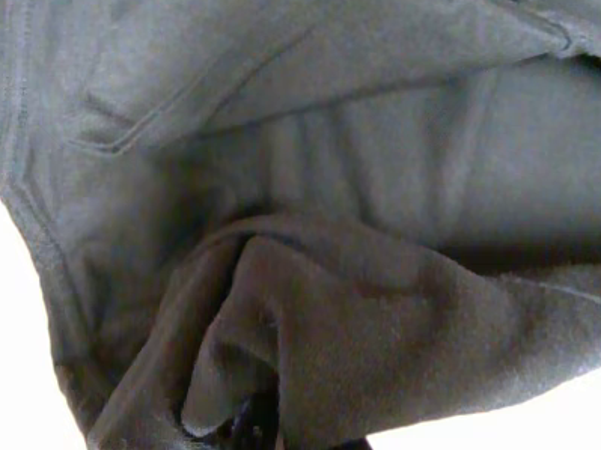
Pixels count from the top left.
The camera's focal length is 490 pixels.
Which is nearer in depth, the spot at pixel <356, 444> or the spot at pixel <541, 446>?
A) the spot at pixel <541, 446>
B) the spot at pixel <356, 444>
-> B) the spot at pixel <356, 444>
What is the depth value of the spot at pixel <267, 422>?
A) 0.14 meters
B) 0.26 meters
C) 0.07 meters
D) 0.04 meters
-> C) 0.07 meters
What's the depth to the spot at pixel <0, 318>?
A) 0.15 meters
B) 0.24 meters
C) 0.39 meters
D) 0.10 meters
-> B) 0.24 meters
Note to self: check how much farther the spot at pixel <15, 393> is from the camera than the spot at pixel <264, 416>.
A) 0.32 meters
B) 0.18 meters
-> B) 0.18 meters
What is the depth value of the spot at pixel <67, 411>?
A) 0.17 meters
B) 0.57 meters
C) 0.39 meters
D) 0.26 meters
-> D) 0.26 meters
